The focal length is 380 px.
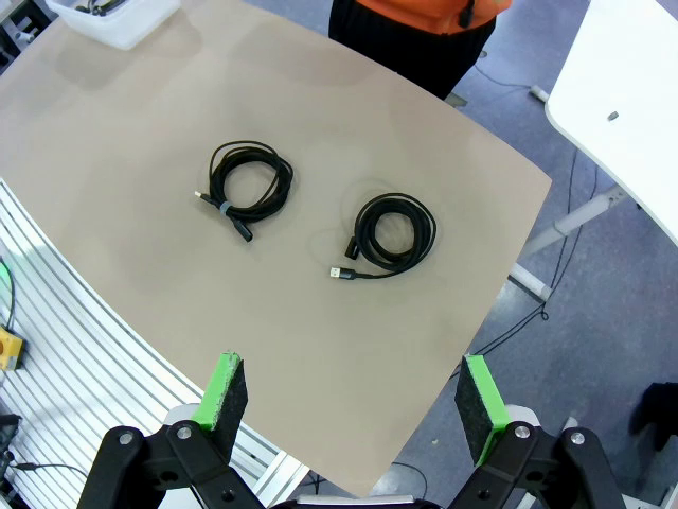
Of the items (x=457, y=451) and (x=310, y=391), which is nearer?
(x=310, y=391)

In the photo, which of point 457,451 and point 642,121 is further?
point 457,451

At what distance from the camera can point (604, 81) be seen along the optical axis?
69.0 centimetres

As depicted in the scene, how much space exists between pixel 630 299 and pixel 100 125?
209.8cm

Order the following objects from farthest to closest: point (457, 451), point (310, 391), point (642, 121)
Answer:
point (457, 451), point (642, 121), point (310, 391)

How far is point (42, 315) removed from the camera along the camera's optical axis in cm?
62.7

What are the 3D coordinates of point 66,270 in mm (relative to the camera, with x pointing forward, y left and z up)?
(643, 553, -15)

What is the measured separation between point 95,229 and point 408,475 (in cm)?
132.2

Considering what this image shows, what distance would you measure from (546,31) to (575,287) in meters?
1.615

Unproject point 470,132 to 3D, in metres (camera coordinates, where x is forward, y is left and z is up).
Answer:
(0.604, -0.224, 0.223)

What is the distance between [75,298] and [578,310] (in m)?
1.783

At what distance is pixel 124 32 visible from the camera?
1.863 feet

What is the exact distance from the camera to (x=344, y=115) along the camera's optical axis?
597mm

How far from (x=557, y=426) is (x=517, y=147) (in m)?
1.266

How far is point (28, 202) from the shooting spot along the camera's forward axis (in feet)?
1.759

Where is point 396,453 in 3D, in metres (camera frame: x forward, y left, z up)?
(0.478, -0.078, -0.259)

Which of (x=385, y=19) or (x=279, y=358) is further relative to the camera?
(x=385, y=19)

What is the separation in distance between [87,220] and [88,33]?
1.512 ft

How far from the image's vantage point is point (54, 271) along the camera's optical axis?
0.643 meters

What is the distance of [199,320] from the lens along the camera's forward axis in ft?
1.670

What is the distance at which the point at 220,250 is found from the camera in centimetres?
53.4

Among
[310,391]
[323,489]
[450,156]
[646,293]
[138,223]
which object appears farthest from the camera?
[646,293]

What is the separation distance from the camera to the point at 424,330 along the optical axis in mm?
523
